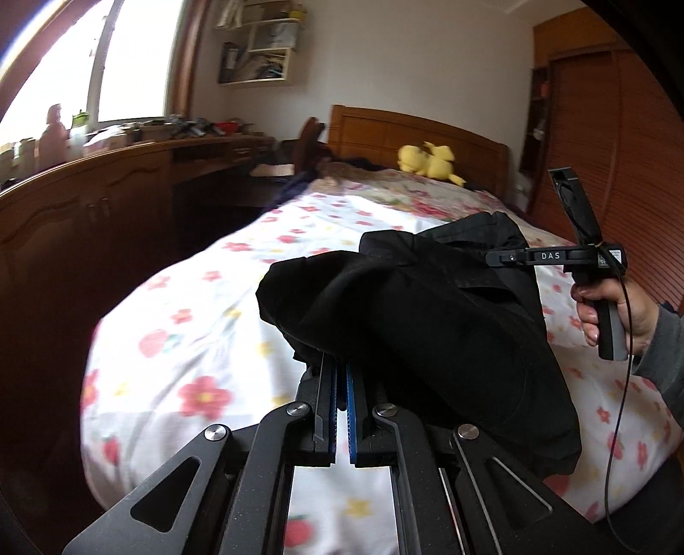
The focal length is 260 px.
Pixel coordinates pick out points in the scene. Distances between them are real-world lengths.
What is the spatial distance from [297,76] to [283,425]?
87.74 inches

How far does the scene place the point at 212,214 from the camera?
1137 mm

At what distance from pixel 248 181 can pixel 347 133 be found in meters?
0.828

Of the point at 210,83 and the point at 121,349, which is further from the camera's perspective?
the point at 210,83

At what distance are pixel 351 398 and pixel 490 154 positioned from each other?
7.435 feet

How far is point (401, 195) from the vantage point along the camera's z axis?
51.10 inches

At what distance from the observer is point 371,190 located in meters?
1.255

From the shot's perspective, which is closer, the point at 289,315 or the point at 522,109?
the point at 289,315

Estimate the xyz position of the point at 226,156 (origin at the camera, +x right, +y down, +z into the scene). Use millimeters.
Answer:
(-631, -736, 1219)

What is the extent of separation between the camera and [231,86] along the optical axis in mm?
1458

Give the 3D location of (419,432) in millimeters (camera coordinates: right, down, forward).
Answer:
(22, 41, 67)

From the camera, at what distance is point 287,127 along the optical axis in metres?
1.747

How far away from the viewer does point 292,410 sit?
0.253ft

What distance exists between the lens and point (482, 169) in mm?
1713

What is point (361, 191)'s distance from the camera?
1212 mm

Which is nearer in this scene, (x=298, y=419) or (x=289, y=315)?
(x=298, y=419)

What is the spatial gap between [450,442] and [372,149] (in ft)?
6.437

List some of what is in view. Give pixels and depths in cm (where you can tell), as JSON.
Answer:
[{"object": "large black garment", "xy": [428, 325]}, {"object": "wooden wardrobe", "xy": [620, 141]}, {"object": "wooden headboard", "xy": [411, 132], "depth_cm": 164.8}, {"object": "flowered bed sheet", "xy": [180, 342], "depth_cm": 25.9}]
